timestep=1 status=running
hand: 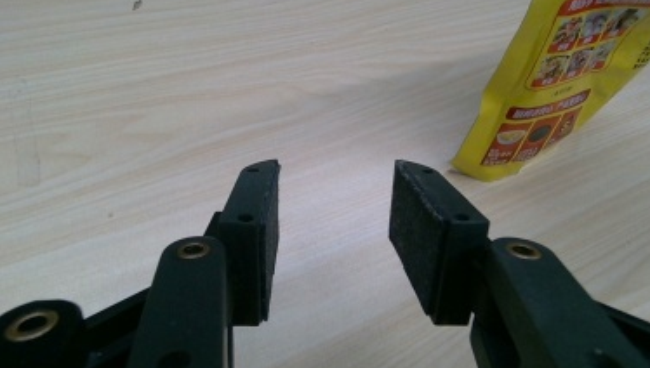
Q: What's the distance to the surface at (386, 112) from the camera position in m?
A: 0.236
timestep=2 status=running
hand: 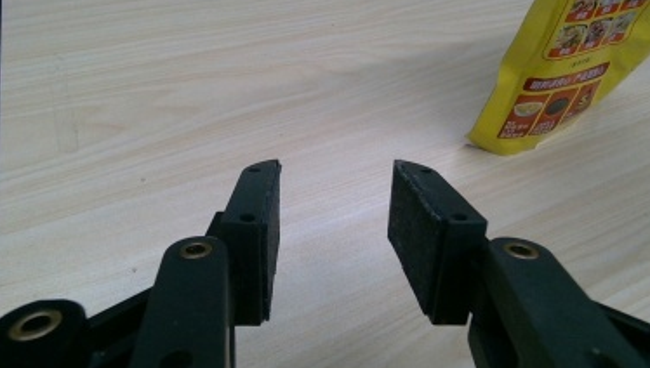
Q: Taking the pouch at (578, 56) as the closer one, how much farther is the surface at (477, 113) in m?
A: 0.061
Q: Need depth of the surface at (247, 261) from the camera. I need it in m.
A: 0.079
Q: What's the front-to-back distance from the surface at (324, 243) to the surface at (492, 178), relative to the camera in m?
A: 0.034
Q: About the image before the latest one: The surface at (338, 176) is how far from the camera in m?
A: 0.199
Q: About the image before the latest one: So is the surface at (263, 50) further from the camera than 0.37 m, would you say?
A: No
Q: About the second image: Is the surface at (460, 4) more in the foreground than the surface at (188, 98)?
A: No
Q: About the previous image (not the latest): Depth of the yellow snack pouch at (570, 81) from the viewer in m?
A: 0.173
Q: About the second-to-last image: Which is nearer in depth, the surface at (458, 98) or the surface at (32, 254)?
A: surface at (32, 254)
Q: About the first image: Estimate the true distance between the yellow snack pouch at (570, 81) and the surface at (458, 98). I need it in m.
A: 0.085
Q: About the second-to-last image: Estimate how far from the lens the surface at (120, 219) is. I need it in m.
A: 0.168
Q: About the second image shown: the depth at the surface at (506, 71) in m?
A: 0.175
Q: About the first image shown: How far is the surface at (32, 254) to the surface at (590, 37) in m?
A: 0.249
